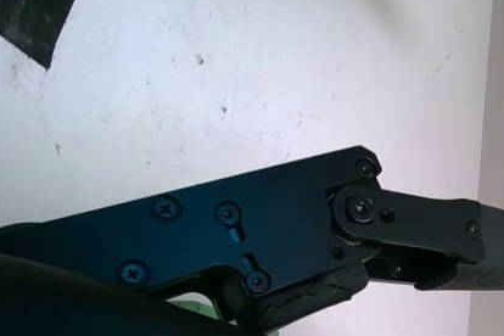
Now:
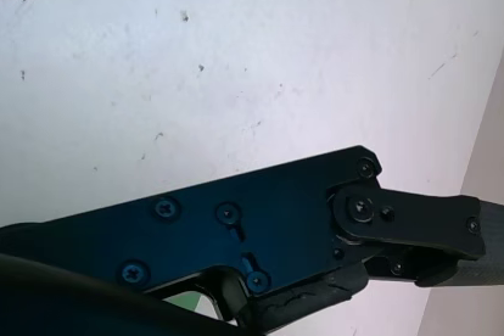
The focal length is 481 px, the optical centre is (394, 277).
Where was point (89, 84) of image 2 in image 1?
[122, 146]
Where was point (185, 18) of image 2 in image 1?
[201, 61]
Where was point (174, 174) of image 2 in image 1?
hidden
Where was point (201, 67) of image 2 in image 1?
[224, 109]
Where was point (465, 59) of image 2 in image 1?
[455, 57]
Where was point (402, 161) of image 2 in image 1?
[419, 170]
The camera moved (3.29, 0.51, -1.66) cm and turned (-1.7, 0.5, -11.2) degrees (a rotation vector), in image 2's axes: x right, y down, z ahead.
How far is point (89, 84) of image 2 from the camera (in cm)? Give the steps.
In image 1: (122, 146)
Lens distortion: small
Corrected for the turn = (122, 146) rotated by (1.7, -0.5, 11.2) degrees = (146, 78)
Shift in x = 146 - 89 = 57 px
Pixels from centre = 146 - 394 = -248 px
Depth = (focal length · move right - pixels from centre · move ahead) / shift = (481 · 3.29 - (-248) · (-1.66)) / 57 = (1582.49 - 411.68) / 57 = 1170.81 / 57 = 20.5 cm
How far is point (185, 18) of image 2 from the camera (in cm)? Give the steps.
In image 1: (201, 61)
Lens distortion: small
Corrected for the turn = (201, 61) rotated by (1.7, -0.5, 11.2) degrees = (241, 8)
Shift in x = 241 - 185 = 56 px
Pixels from centre = 241 - 394 = -153 px
Depth = (focal length · move right - pixels from centre · move ahead) / shift = (481 · 3.29 - (-153) · (-1.66)) / 56 = (1582.49 - 253.98) / 56 = 1328.51 / 56 = 23.7 cm
